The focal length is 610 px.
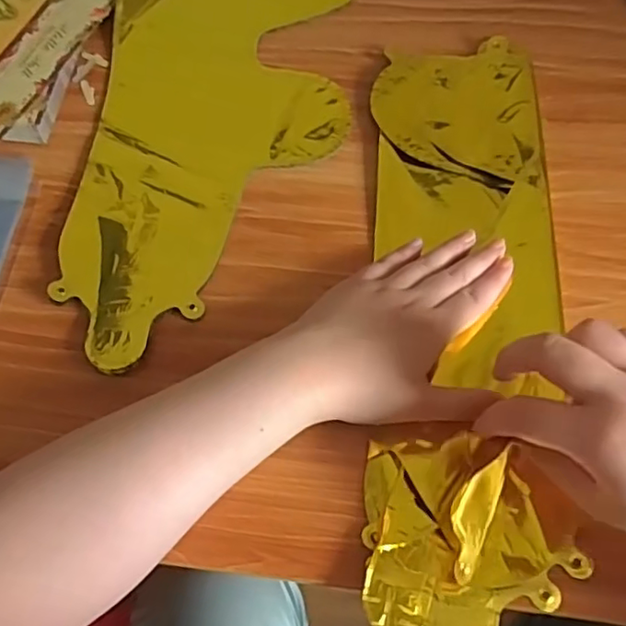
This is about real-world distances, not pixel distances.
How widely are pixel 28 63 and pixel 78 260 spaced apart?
18.7cm

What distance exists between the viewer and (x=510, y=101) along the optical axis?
478 millimetres

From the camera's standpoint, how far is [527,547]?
0.34 meters

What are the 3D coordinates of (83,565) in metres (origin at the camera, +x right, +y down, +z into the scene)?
(-0.110, 0.121, 0.285)

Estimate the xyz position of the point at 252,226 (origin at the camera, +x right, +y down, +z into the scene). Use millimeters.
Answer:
(-43, -61, 435)

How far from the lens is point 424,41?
513mm

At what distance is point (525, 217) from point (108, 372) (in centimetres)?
29.9

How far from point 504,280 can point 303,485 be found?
7.26 inches

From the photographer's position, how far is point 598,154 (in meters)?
0.46

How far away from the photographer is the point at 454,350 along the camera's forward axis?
15.78 inches

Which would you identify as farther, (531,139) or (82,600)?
(531,139)

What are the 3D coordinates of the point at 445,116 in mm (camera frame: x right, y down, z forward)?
(99, -148, 477)

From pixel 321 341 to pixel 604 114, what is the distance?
299 mm

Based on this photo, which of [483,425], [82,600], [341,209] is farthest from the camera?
[341,209]

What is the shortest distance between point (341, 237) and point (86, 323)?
18.3cm

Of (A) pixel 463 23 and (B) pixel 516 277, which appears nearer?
(B) pixel 516 277

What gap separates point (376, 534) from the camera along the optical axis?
13.47 inches

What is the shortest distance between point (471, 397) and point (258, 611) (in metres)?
0.29

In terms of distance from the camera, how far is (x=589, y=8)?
20.50 inches

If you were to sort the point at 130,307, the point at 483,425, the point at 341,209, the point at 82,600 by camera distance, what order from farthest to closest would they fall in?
the point at 341,209 > the point at 130,307 > the point at 483,425 > the point at 82,600

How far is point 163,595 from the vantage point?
491 millimetres

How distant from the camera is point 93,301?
0.40m

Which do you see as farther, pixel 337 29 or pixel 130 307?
pixel 337 29
